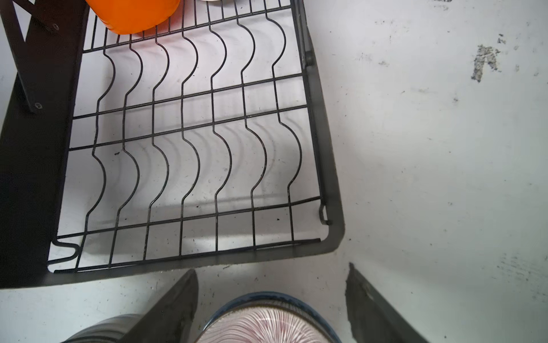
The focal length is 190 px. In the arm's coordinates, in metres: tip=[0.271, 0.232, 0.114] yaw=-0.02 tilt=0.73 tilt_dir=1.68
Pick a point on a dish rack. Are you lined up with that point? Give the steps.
Dish rack: at (166, 150)
Going straight down, the gripper lands at: (282, 250)
Gap right in the picture ≈ -0.126 m
Gap up in the picture ≈ 0.098 m
Picture right, in the arm's axes = (cos(yaw), sin(yaw)) = (cos(-0.02), sin(-0.02)) = (1.000, -0.020)
Picture up, in the arm's axes = (-sin(yaw), cos(yaw)) = (0.020, 1.000)
Move = gap right * picture right + gap up * picture up = -0.126 * (1.000, -0.020) + 0.098 * (0.020, 1.000) = (-0.124, 0.101) m
Goal = tip + move = (0.271, 0.232) + (-0.124, 0.101) = (0.147, 0.333) m
Length of the move = sqrt((-0.124)^2 + 0.101^2) = 0.160 m
Lined up (within 0.02 m)? 0.160 >= 0.02, so no
